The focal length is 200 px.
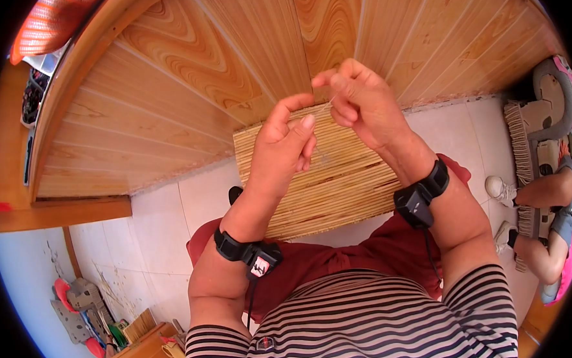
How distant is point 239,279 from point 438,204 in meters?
0.31

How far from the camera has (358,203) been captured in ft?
1.54

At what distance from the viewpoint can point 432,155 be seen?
0.653 ft

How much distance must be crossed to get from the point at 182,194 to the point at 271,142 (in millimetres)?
849

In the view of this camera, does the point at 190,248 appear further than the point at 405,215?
Yes

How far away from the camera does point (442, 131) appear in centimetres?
64.9

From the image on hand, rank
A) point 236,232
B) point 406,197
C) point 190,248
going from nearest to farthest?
point 406,197
point 236,232
point 190,248

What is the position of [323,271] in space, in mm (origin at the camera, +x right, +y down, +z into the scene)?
(80, 201, 395)

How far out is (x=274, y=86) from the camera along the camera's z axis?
0.36 m

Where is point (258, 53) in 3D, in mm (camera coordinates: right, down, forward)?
(-41, -184, 249)

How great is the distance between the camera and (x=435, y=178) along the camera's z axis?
0.20 m

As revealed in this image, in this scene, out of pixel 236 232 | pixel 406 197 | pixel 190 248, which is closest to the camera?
pixel 406 197

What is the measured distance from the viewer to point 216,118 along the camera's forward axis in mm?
470

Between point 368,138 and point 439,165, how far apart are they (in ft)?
0.34

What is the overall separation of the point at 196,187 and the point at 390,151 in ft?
2.85

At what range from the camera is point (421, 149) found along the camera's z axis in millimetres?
197

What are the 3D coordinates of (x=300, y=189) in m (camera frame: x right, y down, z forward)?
(0.036, 0.028, 0.505)

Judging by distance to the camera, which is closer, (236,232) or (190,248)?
(236,232)

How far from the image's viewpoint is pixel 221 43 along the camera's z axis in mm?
205

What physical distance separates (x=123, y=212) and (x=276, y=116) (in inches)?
53.85

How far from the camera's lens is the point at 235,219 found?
245 mm

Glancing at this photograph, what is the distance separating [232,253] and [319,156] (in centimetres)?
33.3

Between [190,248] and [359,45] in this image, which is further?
[190,248]
